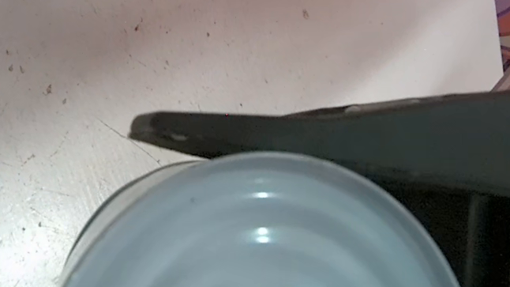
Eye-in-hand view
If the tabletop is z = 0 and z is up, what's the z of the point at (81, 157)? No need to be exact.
It's 0 centimetres up.

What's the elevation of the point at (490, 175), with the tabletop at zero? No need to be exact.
Its height is 20 centimetres.

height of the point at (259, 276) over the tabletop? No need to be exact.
It's 18 centimetres up.

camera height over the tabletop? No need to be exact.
The camera is at 24 centimetres.

